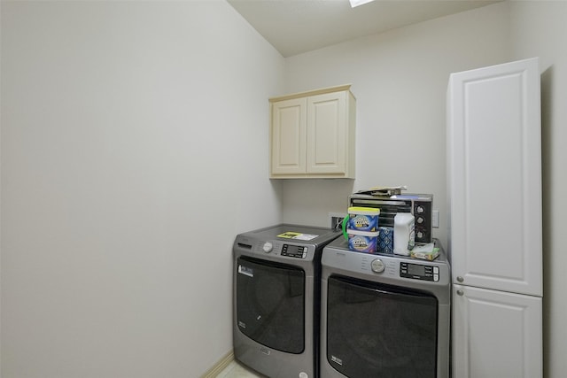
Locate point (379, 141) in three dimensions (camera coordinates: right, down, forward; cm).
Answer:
(85, -42, 206)

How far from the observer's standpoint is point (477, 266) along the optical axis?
4.00 ft

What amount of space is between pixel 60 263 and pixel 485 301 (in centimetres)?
194

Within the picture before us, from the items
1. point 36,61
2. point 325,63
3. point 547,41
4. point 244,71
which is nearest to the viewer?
point 36,61

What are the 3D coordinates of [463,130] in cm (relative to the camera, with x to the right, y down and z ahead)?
(98, -32, 127)

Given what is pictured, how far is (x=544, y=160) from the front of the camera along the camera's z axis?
46.6 inches

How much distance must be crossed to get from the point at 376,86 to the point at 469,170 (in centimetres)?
117

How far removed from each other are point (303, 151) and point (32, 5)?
1.67m

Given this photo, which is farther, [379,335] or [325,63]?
[325,63]

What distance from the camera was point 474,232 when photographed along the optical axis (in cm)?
123

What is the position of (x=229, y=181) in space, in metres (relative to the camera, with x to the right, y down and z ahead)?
(-0.41, -0.05, 1.75)

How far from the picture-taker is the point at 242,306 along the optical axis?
1.71 meters

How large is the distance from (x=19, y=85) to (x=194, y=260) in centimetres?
110

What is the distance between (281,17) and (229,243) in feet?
6.01

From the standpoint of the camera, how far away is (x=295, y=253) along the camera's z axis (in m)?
1.51

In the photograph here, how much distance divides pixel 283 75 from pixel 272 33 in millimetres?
464

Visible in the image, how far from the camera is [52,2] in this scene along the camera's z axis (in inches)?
34.7

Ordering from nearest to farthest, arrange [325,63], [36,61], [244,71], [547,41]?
1. [36,61]
2. [547,41]
3. [244,71]
4. [325,63]

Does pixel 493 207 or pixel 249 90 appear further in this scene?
pixel 249 90

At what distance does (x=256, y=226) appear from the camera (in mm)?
2057

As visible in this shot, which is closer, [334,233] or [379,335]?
[379,335]

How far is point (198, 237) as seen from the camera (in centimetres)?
149

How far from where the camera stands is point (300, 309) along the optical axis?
1479 millimetres
